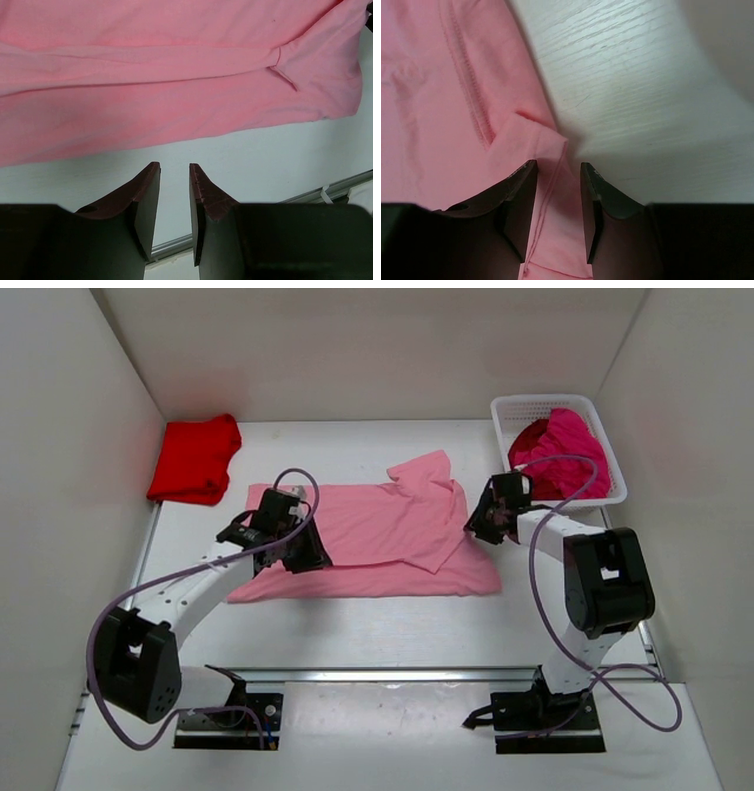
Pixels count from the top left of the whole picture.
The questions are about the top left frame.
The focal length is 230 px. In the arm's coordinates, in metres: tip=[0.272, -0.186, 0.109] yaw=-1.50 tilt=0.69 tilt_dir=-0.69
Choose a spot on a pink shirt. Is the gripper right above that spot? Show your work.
Pink shirt: at (175, 76)
Going straight down, the gripper lands at: (129, 125)
Offset right in the image ≈ 0.049 m
Offset up in the image ≈ 0.045 m
Image right, in the arm's axes = (cos(yaw), sin(yaw)) = (cos(-1.50), sin(-1.50)) = (0.071, -0.997)
Image up, in the arm's axes = (-sin(yaw), cos(yaw)) = (0.997, 0.071)
Move = offset right × image right + offset up × image up = 0.049 × (0.071, -0.997) + 0.045 × (0.997, 0.071) = (0.048, -0.046) m
New position = tip + move = (0.272, -0.186) + (0.048, -0.046) = (0.320, -0.232) m
Distance to move = √(0.048² + (-0.046)²) = 0.066 m
Lined up (within 0.02 m)? 0.066 ≥ 0.02, so no
